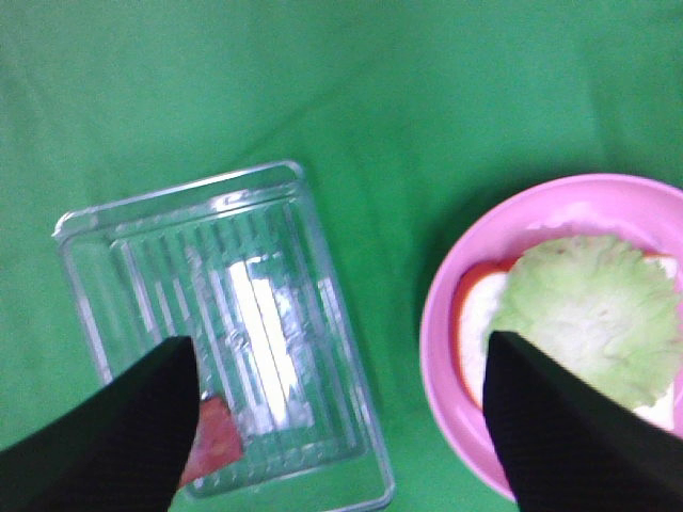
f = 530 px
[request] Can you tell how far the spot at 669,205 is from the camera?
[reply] 0.309 m
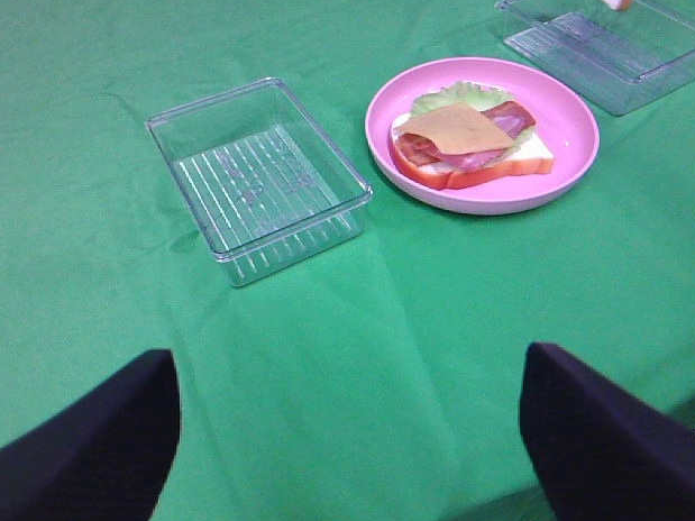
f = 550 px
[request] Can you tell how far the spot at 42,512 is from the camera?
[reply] 0.070 m
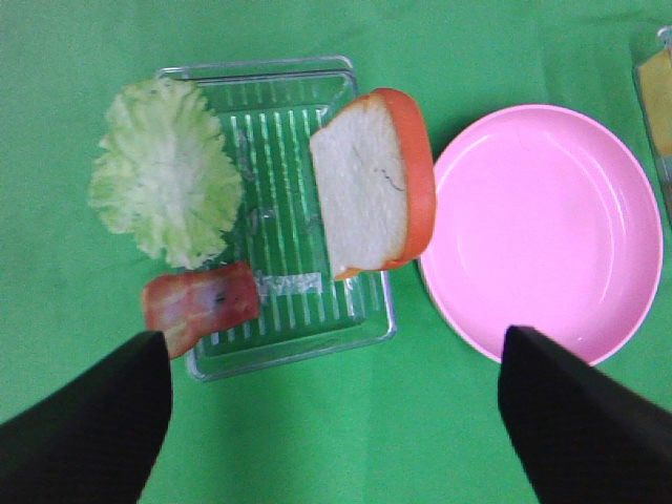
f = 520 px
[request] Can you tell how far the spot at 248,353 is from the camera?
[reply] 0.363 m
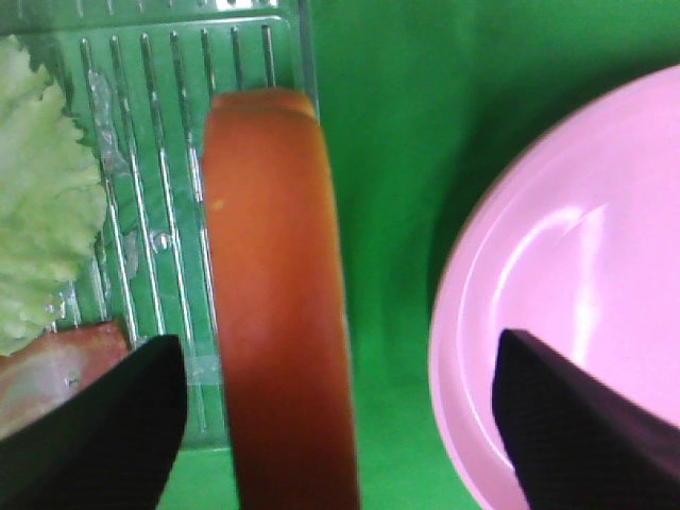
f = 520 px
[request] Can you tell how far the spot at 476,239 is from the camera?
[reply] 0.187 m
